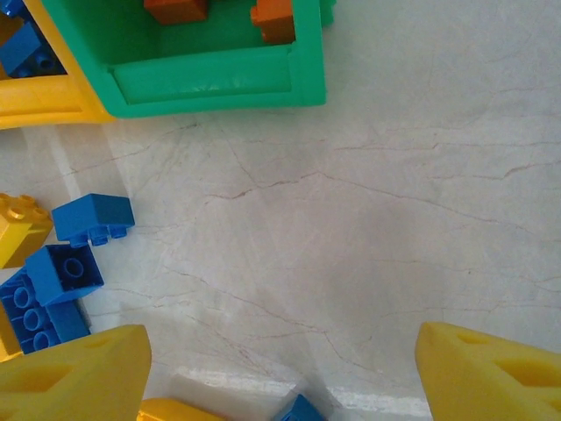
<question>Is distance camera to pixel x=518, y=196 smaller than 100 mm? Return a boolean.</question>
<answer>false</answer>
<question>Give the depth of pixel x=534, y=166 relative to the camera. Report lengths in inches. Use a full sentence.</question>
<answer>From the viewpoint of this photo, pixel x=534, y=166 is 6.3 in away.</answer>
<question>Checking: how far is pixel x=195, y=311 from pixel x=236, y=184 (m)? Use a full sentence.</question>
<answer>In the real scene, pixel x=195, y=311 and pixel x=236, y=184 are separated by 0.080 m, point to point.</answer>
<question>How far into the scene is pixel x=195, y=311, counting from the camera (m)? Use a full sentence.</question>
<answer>The z-distance from the camera to pixel x=195, y=311 is 0.207 m.</answer>
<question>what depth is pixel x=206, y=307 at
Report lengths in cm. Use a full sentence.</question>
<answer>From the lens, pixel x=206, y=307 is about 20.5 cm away.</answer>
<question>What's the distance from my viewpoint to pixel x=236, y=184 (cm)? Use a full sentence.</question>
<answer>The distance between the lens and pixel x=236, y=184 is 20.3 cm.</answer>
